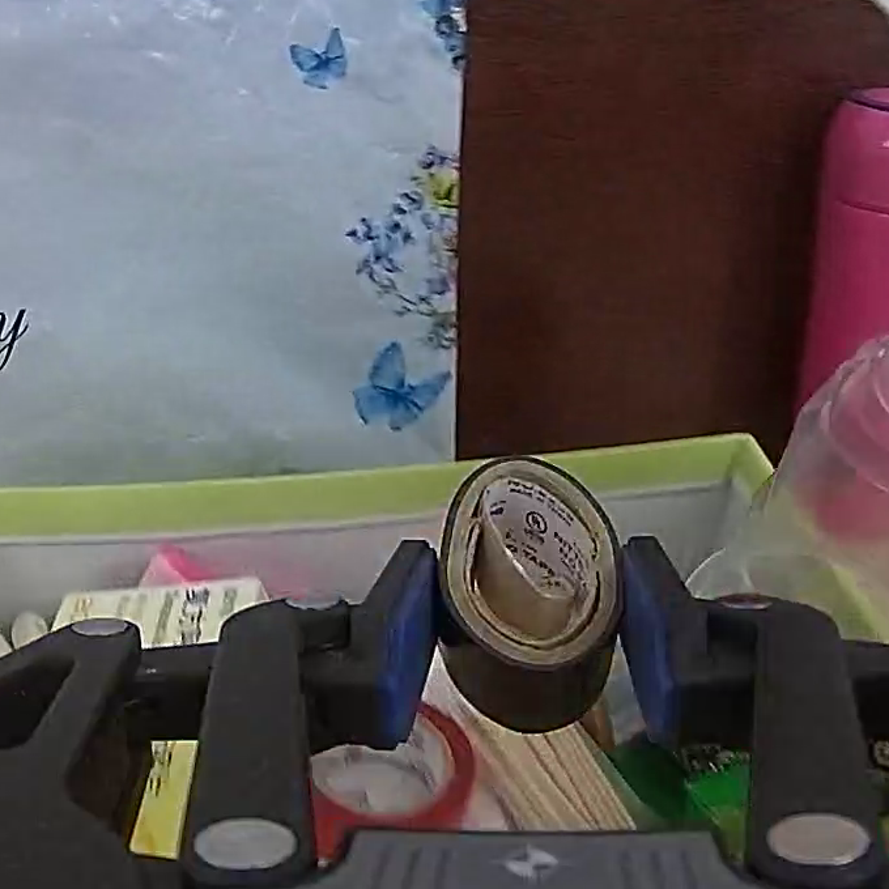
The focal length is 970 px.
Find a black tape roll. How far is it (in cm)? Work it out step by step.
Location: (531, 557)
Opposite edges: (530, 459), (530, 731)
Apparent size = 731 - 459 = 272 px
True size ≈ 4.4 cm
Depth = focal length × true size / apparent size = 970 × 4.4 / 272 = 15.7 cm
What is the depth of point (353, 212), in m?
0.328
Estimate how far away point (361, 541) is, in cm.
30.4
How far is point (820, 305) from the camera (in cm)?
40.4
